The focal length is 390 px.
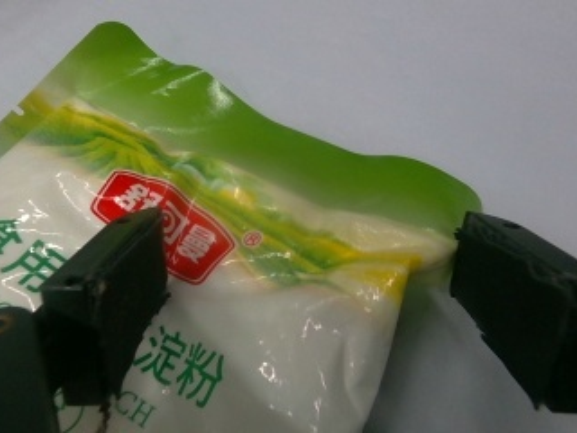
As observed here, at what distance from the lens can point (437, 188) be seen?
10.4cm

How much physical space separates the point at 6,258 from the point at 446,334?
114 mm

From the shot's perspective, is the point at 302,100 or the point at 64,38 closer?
the point at 302,100

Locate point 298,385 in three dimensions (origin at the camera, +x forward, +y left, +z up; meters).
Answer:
(0.069, -0.002, -0.030)

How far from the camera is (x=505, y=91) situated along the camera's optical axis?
15.6cm

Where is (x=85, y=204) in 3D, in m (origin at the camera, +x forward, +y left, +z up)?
(0.098, 0.052, 0.003)

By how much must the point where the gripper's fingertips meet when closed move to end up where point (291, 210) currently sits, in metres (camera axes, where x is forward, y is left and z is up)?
(-0.024, 0.003, 0.008)

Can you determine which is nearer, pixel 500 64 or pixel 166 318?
pixel 166 318

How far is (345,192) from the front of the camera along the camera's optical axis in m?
0.10

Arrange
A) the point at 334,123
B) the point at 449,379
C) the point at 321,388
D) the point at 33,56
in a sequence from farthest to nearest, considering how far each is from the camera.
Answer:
the point at 33,56 > the point at 334,123 > the point at 449,379 > the point at 321,388

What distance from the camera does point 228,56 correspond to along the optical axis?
0.17m

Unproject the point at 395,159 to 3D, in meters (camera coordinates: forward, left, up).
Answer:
(0.110, -0.030, 0.016)

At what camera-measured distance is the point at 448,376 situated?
10.4 centimetres

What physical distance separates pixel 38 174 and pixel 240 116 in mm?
63

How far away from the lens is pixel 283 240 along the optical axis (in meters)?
0.09

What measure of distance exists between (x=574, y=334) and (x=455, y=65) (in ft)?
0.43

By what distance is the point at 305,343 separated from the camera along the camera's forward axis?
0.07 metres

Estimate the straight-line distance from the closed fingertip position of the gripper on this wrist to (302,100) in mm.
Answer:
67

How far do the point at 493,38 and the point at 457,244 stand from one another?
0.414 feet

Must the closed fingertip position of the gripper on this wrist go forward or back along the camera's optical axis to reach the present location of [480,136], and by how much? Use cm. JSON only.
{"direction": "forward", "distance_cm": 3.2}

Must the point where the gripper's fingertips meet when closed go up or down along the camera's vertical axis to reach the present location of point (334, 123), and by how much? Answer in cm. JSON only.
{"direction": "up", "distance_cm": 4.1}

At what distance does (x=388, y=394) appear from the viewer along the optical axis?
0.333ft

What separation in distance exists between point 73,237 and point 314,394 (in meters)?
0.07

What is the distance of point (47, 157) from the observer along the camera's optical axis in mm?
109

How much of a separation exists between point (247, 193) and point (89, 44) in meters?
0.10

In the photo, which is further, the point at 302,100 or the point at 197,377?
the point at 302,100

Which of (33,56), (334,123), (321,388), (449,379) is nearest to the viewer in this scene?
(321,388)
